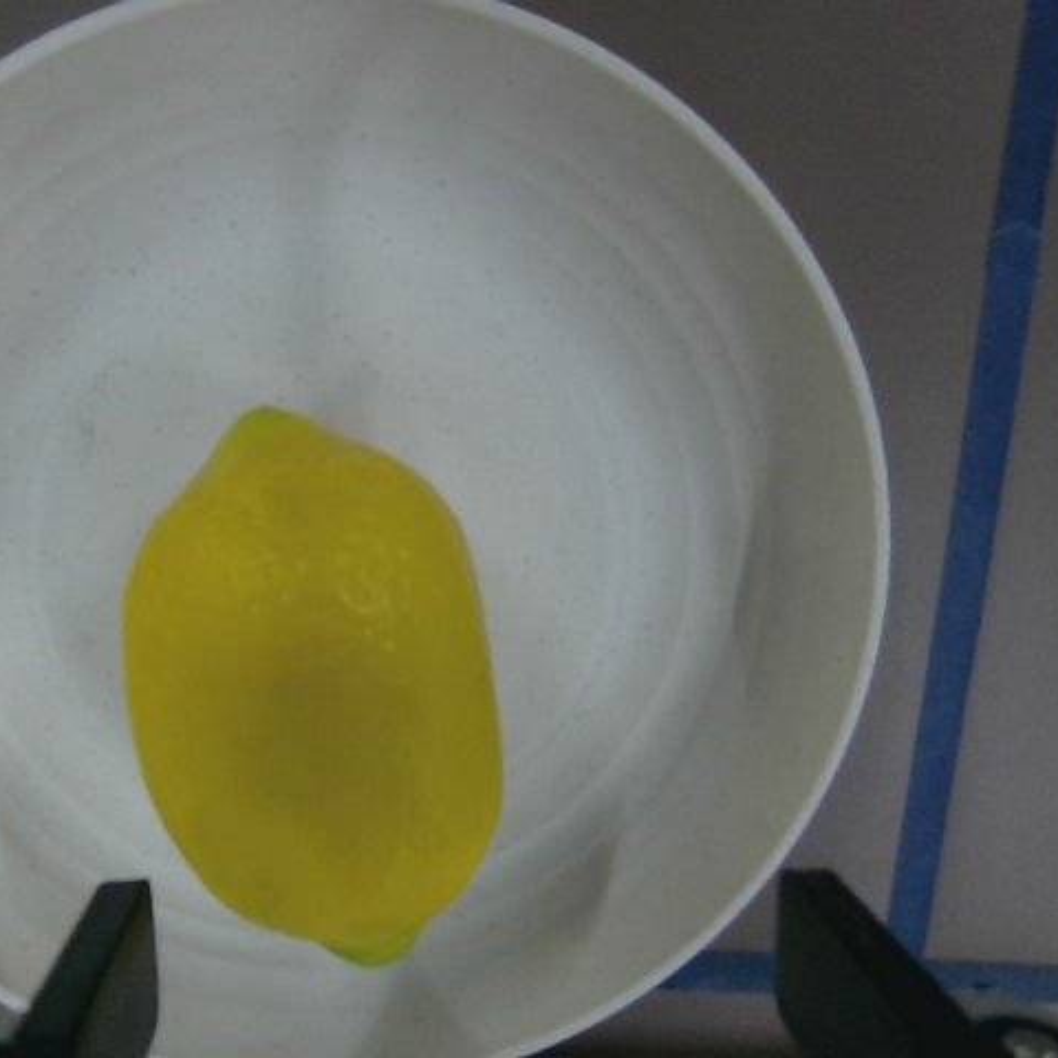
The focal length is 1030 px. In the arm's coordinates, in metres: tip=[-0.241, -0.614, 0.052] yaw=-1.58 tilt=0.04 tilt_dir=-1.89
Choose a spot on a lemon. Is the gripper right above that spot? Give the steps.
Lemon: pixel (307, 666)
Spot straight below the gripper: (459, 898)
Offset right in the image ~ -0.022 m
Offset up in the image ~ 0.041 m
Image right, in the arm's axes = (cos(yaw), sin(yaw)) = (cos(-1.58), sin(-1.58)) = (-0.009, -1.000)
Image up, in the arm's axes = (-sin(yaw), cos(yaw)) = (1.000, -0.009)
Move = offset right * image right + offset up * image up = -0.022 * (-0.009, -1.000) + 0.041 * (1.000, -0.009) = (0.041, 0.022) m
Goal = tip + move = (-0.241, -0.614) + (0.041, 0.022) = (-0.200, -0.592) m
Length of the move = sqrt(0.041**2 + 0.022**2) = 0.047 m
Lined up (within 0.02 m)? 0.047 >= 0.02, so no
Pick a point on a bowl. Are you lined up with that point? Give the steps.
Bowl: pixel (426, 225)
Spot straight below the gripper: (459, 898)
Offset right in the image ~ 0.000 m
Offset up in the image ~ 0.109 m
Image right, in the arm's axes = (cos(yaw), sin(yaw)) = (cos(-1.58), sin(-1.58)) = (-0.009, -1.000)
Image up, in the arm's axes = (-sin(yaw), cos(yaw)) = (1.000, -0.009)
Move = offset right * image right + offset up * image up = 0.000 * (-0.009, -1.000) + 0.109 * (1.000, -0.009) = (0.109, -0.001) m
Goal = tip + move = (-0.241, -0.614) + (0.109, -0.001) = (-0.132, -0.615) m
Length of the move = sqrt(0.109**2 + (-0.001)**2) = 0.109 m
Lined up (within 0.02 m)? 0.109 >= 0.02, so no
